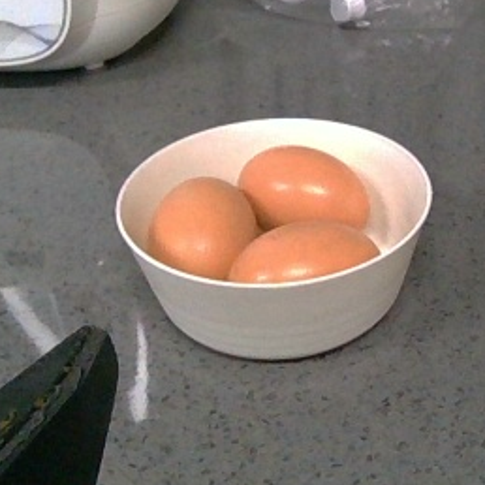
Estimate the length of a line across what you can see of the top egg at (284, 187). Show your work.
Physical size ≈ 5.1 cm
Endpoints: (239, 187), (363, 187)
Size in pixels = 363 - 239 = 124 px
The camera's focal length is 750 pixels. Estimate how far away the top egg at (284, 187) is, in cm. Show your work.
Distance from the camera = focal length · physical size / size in pixels = 750 · 5.1 / 124 = 30.8 cm
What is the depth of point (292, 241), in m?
0.260
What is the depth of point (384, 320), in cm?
29.0
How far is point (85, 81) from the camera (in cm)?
49.5
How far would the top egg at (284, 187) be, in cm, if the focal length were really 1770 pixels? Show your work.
Distance from the camera = focal length · physical size / size in pixels = 1770 · 5.1 / 124 = 72.8 cm
